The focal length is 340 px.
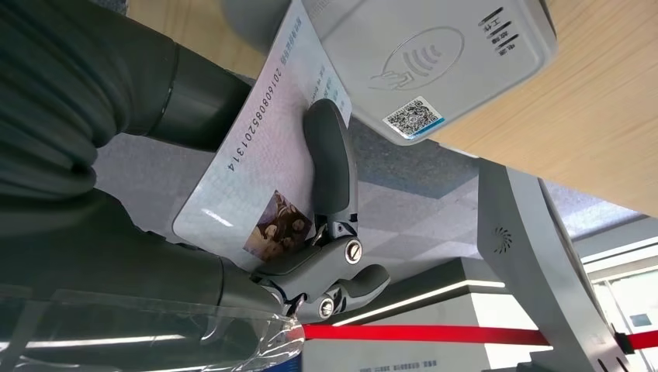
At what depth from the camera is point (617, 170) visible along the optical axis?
28.4 centimetres

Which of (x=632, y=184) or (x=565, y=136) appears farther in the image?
(x=632, y=184)

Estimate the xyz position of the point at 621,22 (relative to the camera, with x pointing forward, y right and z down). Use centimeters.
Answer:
(15.5, 13.7, -7.9)

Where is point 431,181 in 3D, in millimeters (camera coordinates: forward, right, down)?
(1746, 542, -45)

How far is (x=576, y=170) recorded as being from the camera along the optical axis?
27.8cm

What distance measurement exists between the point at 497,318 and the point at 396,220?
1.482m

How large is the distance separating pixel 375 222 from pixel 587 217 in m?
1.680

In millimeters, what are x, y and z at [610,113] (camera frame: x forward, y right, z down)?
(215, 184, -50)

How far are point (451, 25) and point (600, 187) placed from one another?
0.957 ft

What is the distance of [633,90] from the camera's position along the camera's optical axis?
0.197 meters

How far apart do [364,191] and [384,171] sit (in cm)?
19.6

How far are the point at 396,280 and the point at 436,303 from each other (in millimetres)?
518

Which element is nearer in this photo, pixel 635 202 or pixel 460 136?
pixel 460 136

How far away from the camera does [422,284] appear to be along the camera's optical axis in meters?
3.267

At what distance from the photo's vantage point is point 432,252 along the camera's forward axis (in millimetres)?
2806

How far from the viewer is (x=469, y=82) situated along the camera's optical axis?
0.472 ft

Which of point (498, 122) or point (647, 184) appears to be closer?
point (498, 122)

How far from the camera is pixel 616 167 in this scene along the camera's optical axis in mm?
280

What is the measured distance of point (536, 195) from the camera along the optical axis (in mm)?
1223

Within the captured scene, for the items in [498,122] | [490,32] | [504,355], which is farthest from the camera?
[504,355]

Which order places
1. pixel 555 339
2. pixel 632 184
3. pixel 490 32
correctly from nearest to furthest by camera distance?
pixel 490 32 → pixel 632 184 → pixel 555 339

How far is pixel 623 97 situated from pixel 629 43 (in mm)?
48

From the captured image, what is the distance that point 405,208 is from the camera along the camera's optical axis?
2.012 m
